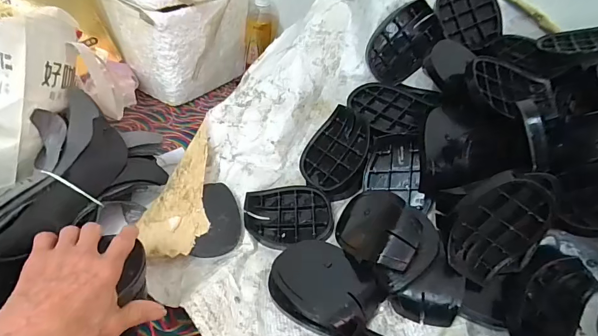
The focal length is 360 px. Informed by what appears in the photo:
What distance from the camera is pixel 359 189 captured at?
52.1 cm

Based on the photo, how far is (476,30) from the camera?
1.989ft

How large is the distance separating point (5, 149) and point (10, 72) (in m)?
0.101

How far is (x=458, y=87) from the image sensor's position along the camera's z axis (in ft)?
1.746

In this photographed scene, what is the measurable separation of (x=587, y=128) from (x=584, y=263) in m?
0.163

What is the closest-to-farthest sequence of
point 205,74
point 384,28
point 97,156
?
point 97,156
point 384,28
point 205,74

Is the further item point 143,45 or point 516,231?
point 143,45

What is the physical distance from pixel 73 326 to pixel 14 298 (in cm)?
5.2

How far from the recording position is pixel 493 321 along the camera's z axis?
0.415 meters

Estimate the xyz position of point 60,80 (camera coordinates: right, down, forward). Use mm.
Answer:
(-333, -122, 496)

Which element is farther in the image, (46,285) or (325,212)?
(325,212)

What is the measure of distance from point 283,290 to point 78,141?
1.136 feet

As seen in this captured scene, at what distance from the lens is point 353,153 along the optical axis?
528mm

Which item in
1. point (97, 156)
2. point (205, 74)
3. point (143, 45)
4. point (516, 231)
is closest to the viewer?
point (516, 231)

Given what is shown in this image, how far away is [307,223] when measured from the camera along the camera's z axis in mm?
493

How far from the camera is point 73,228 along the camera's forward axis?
34.0 centimetres

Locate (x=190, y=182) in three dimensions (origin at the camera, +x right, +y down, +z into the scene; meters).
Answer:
(-0.154, 0.020, 0.511)

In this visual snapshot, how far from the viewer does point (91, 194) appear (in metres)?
0.467

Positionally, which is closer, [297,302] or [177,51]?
[297,302]

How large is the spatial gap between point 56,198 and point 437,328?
1.581 ft

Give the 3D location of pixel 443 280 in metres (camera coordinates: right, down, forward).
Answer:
(0.168, 0.131, 0.429)

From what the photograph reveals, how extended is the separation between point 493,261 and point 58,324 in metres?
0.435

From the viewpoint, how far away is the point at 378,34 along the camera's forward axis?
61.4 centimetres
